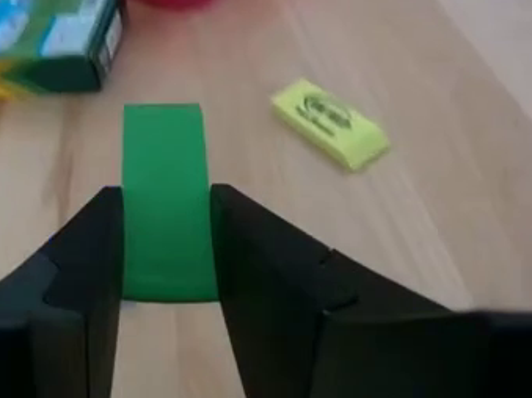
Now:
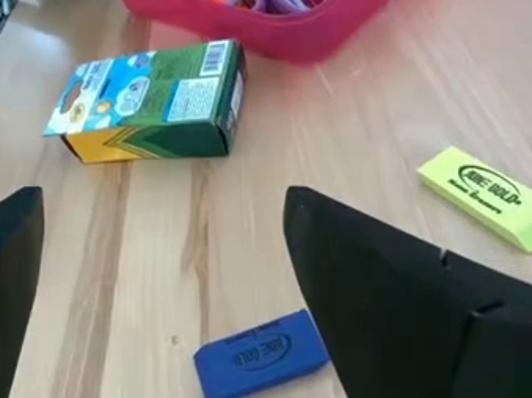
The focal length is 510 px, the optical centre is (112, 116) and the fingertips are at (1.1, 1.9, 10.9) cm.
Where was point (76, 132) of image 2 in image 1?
out of view
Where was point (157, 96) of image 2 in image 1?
[34, 31]
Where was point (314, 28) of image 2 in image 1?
out of view
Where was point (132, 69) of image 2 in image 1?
[13, 7]
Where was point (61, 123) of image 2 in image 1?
out of view
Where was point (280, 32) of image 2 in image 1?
out of view
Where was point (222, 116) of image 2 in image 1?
[95, 50]
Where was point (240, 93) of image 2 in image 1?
[119, 33]
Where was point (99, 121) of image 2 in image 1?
out of view
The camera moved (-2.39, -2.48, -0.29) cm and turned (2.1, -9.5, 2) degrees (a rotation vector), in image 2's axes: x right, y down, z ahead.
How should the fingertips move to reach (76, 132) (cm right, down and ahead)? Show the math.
In image 1: out of view, so can't triangulate
Estimated depth ≈ 30.9 cm
Right of the camera = (x - centre x) * depth / focal length = (76 - 112) * 30.9 / 510 = -2.2 cm
Down from the camera = (y - centre y) * depth / focal length = (132 - 116) * 30.9 / 510 = 1.0 cm
Offset = (right, down, depth) - fingertips = (-2.2, 1.0, 30.9) - (1.1, 1.9, 10.9) = (-3.3, -0.9, 20.0) cm
If I closed now, would that point be between the fingertips? no
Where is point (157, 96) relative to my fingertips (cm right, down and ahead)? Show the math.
In image 1: (34, 31)
Lens distortion: small
Without the rotation = (34, 31) rotated by (-2.1, 9.5, -2) degrees = (117, 52)
Shift in y = 52 - 96 = -44 px
Pixels from centre = 52 - 116 = -64 px
Depth = (focal length * move down - pixels from centre * move ahead) / shift = (510 * (-2.48) - (-64) * (-0.29)) / (-44) = (-1264.8 - 18.56) / (-44) = -1283.36 / (-44) = 29.2 cm
Right of the camera = (x - centre x) * depth / focal length = (157 - 112) * 29.2 / 510 = 2.6 cm
Down from the camera = (y - centre y) * depth / focal length = (96 - 116) * 29.2 / 510 = -1.1 cm
Offset = (right, down, depth) - fingertips = (2.6, -1.1, 29.2) - (1.1, 1.9, 10.9) = (1.5, -3.0, 18.3) cm
If I closed now, would that point be between the fingertips? no
